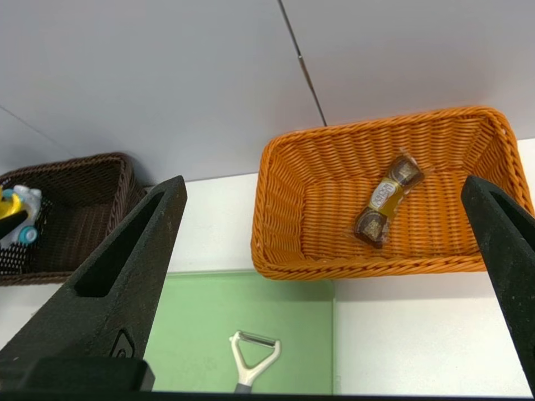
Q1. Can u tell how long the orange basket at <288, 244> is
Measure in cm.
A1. around 29.6 cm

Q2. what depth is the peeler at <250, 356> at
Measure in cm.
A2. around 45.2 cm

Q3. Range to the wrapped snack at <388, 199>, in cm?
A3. around 43.8 cm

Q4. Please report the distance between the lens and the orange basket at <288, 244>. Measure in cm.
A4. around 47.1 cm

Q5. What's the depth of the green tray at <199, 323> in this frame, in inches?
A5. around 19.5 in

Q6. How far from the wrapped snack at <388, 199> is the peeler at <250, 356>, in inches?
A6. around 10.2 in

